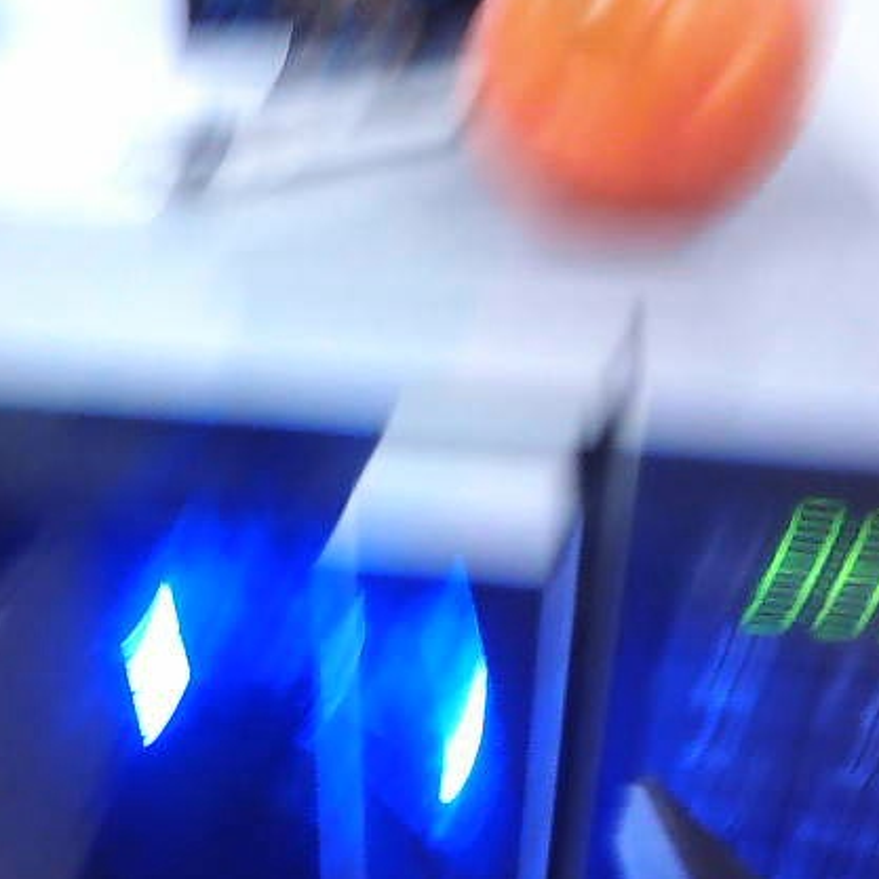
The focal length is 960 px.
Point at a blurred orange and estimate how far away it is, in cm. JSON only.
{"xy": [637, 51], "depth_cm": 18.8}
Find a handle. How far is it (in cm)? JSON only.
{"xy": [458, 547], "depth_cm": 15.5}
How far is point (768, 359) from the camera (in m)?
0.18
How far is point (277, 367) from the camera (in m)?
0.19
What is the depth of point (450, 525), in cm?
15.2
